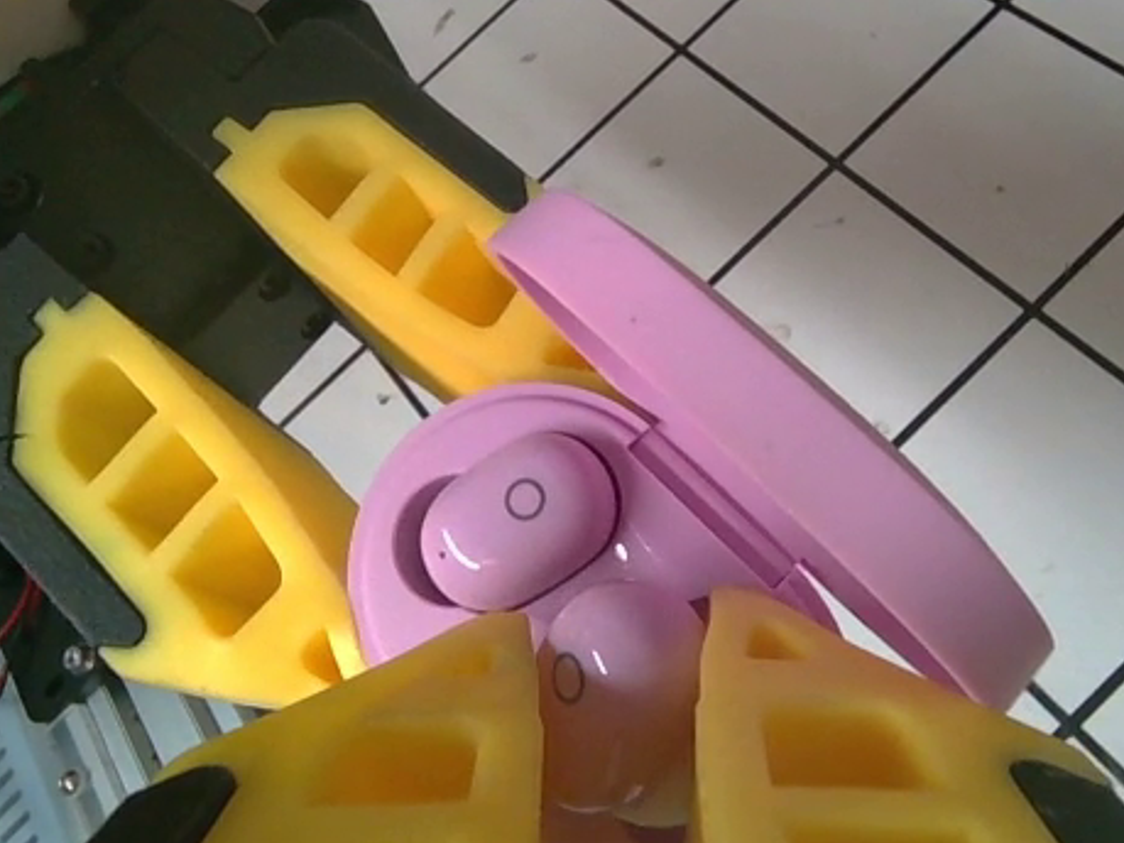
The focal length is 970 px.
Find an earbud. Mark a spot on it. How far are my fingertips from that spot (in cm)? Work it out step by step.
Where the fingertips would meet: pixel (615, 664), depth ~ 9.3 cm
Earbud: pixel (527, 518), depth ~ 9.7 cm
Ahead = object depth - fingertip depth = 9.7 - 9.3 = 0.4 cm
Right of the fingertips ~ -0.9 cm
Down from the fingertips ~ -1.3 cm
Total distance = sqrt(ahead**2 + right**2 + down**2) = sqrt(0.4**2 + (-0.9)**2 + (-1.3)**2) = 1.6 cm
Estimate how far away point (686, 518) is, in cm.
10.1
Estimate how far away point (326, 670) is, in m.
0.105
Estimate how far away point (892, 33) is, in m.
0.422
